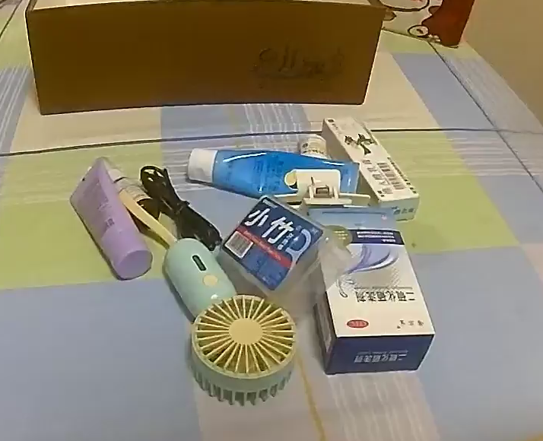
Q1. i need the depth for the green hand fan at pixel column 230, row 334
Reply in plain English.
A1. The z-distance from the camera to the green hand fan at pixel column 230, row 334 is 0.330 m.

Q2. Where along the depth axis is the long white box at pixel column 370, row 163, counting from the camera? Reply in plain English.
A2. The estimated depth of the long white box at pixel column 370, row 163 from the camera is 0.491 m.

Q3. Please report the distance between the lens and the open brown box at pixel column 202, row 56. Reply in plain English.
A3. In camera coordinates, the open brown box at pixel column 202, row 56 has a depth of 0.534 m.

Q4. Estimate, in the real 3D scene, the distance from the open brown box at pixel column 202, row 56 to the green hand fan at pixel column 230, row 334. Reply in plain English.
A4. The green hand fan at pixel column 230, row 334 lies at a distance from the open brown box at pixel column 202, row 56 of about 0.309 m.

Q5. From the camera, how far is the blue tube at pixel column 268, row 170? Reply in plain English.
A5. The range from the camera to the blue tube at pixel column 268, row 170 is 0.471 m.

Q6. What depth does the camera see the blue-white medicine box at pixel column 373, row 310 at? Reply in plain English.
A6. The blue-white medicine box at pixel column 373, row 310 is at a depth of 0.347 m.

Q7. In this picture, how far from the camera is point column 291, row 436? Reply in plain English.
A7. The range from the camera to point column 291, row 436 is 0.318 m.

